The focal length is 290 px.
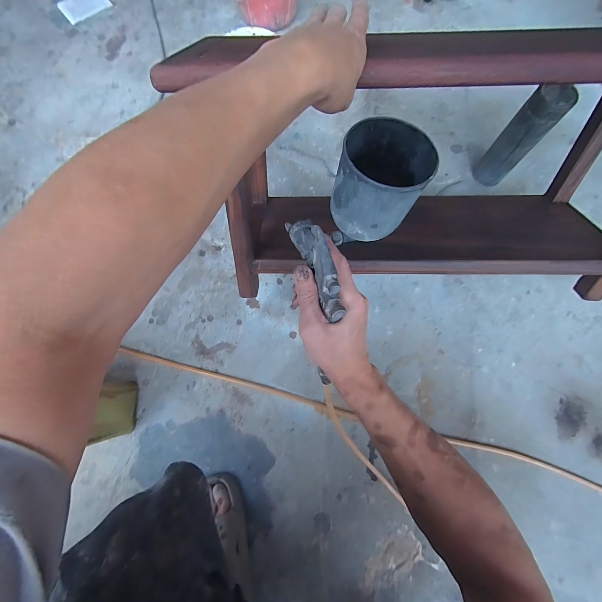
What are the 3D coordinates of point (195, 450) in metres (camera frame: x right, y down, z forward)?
(-0.212, 0.298, 0.571)

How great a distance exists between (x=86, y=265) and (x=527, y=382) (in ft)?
2.407

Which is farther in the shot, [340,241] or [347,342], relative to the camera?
[340,241]

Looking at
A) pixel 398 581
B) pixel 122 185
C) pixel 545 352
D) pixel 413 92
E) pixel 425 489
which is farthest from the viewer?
pixel 413 92

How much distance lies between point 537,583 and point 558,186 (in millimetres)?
631

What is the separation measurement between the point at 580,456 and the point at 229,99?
31.30 inches

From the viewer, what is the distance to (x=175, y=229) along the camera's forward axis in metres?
0.159

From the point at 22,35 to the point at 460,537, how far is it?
146.3cm

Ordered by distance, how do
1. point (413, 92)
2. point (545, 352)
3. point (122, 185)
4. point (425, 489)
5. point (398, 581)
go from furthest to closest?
point (413, 92) > point (545, 352) > point (398, 581) > point (425, 489) > point (122, 185)

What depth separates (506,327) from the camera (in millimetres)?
605

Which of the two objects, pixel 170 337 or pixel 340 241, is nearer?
pixel 340 241

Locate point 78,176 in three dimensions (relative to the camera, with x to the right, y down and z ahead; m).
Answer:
(-0.103, -0.058, 0.132)

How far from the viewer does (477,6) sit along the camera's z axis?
81.6cm

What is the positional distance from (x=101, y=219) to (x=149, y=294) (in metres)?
0.055

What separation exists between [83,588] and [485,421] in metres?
0.630

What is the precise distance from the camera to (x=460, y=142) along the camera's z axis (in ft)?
2.316

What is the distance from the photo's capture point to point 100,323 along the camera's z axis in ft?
0.493

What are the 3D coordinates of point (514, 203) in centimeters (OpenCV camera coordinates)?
(41.8, -19.2, 55.9)

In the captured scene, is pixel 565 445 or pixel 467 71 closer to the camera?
pixel 467 71

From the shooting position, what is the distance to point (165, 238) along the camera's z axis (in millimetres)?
156

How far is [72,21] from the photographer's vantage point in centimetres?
82.1

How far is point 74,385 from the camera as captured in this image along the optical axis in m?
0.137

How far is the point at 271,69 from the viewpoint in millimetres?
183
